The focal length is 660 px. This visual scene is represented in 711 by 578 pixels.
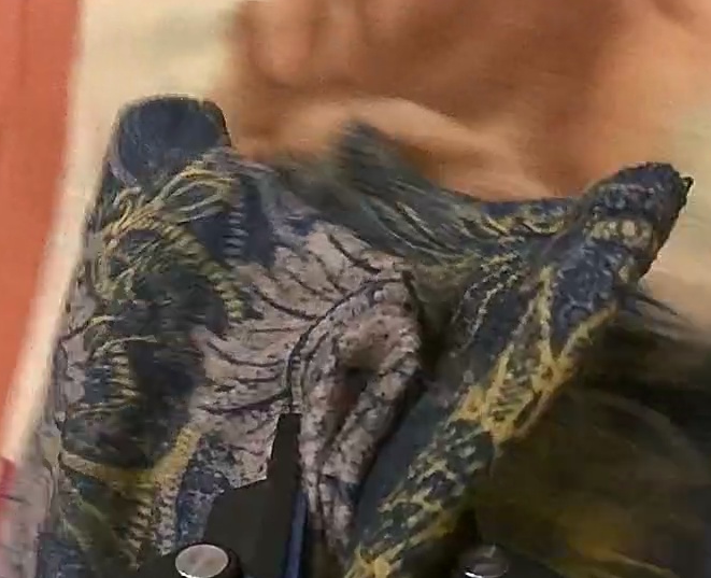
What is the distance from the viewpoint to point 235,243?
0.13 meters

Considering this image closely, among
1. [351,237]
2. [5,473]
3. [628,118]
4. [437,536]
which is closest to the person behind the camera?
[437,536]

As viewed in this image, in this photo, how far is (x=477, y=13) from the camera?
0.16 m

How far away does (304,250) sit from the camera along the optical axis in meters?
0.12

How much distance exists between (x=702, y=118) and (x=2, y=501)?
285mm

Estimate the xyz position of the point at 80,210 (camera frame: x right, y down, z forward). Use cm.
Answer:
(-11.0, -3.1, 24.7)

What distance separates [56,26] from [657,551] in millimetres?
297

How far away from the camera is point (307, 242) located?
0.12 m

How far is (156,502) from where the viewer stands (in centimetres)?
13.6

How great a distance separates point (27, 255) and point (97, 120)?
6.7 cm

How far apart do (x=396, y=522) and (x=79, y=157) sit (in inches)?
8.69

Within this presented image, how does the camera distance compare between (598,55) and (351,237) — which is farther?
(598,55)

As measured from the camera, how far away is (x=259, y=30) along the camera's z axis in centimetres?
20.1

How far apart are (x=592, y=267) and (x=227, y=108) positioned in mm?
158

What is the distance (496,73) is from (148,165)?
0.09 meters

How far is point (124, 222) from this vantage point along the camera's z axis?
5.65 inches

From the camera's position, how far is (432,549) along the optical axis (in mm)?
79

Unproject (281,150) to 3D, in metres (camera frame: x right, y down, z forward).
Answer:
(-0.023, -0.043, 0.200)

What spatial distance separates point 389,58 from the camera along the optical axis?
17.6cm

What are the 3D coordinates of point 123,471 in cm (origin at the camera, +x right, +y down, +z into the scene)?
(-5.0, 4.0, 13.4)

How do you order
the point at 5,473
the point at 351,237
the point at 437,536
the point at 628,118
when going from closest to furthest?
the point at 437,536, the point at 351,237, the point at 628,118, the point at 5,473
